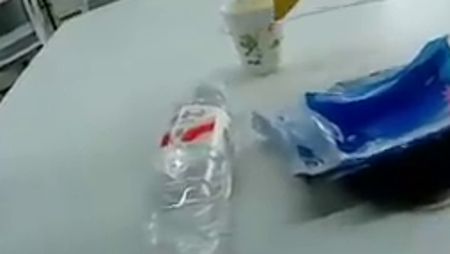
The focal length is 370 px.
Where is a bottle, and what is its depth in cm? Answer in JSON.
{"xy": [190, 222], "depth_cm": 24.5}
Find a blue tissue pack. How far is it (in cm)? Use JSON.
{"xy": [335, 132], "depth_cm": 25.0}
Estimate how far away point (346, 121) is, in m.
0.258
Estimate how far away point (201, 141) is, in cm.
26.1
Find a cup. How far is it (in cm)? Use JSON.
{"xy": [248, 16], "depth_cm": 38.5}
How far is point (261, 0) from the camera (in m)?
0.420
